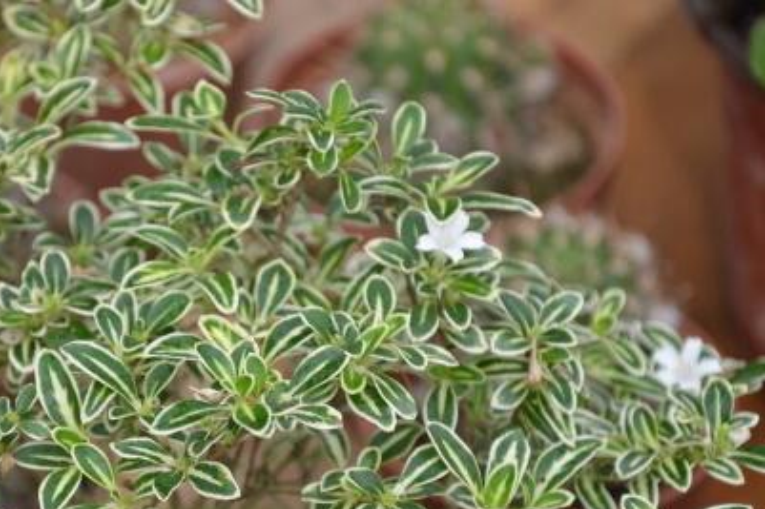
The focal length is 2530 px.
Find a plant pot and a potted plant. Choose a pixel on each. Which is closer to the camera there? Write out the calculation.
Plant pot: at (575, 98), depth ≈ 65.4 cm
Potted plant: at (645, 300), depth ≈ 56.6 cm
Depths: 56.6 < 65.4
Closer to the camera: potted plant
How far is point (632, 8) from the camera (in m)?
0.722
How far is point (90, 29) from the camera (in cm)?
45.0
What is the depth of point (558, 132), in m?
0.654
